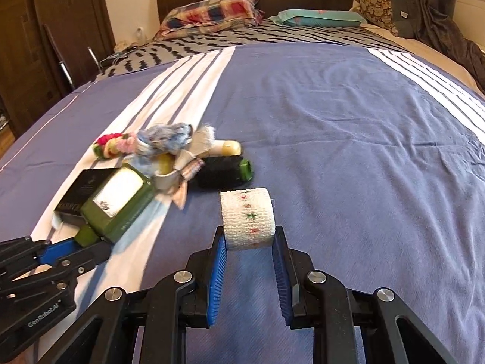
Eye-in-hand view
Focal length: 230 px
Find the bandage roll and give the pixel.
=> (246, 218)
